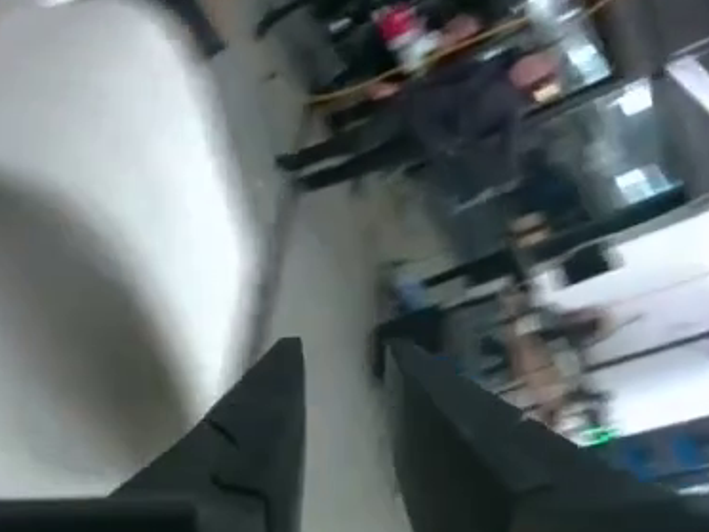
### In terms of distance from the camera, does point (290, 504) exceed point (279, 111)?
no

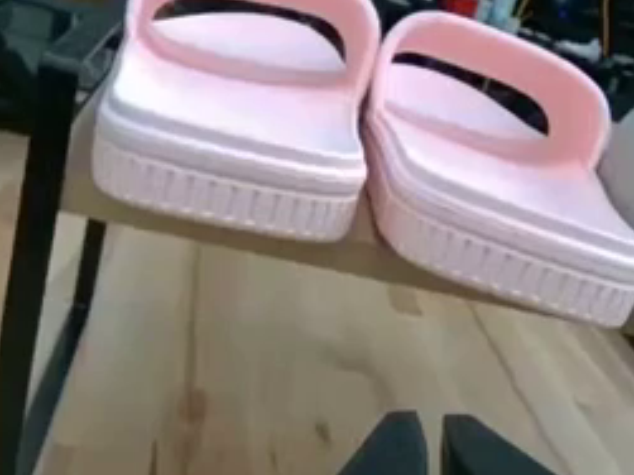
### In terms of distance from the camera, does point (215, 195) exceed point (481, 44)?
no

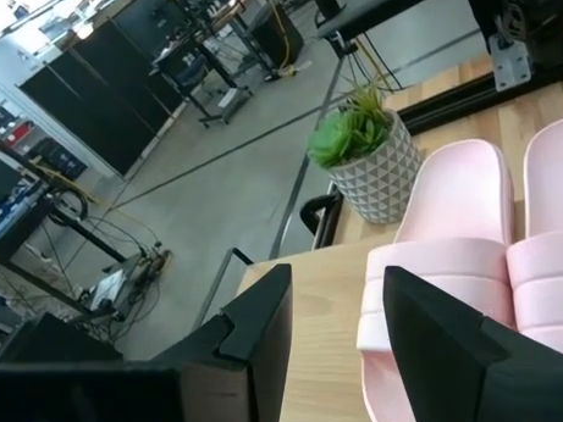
### In terms of distance from the camera, does point (215, 150) exceed point (418, 67)?
yes

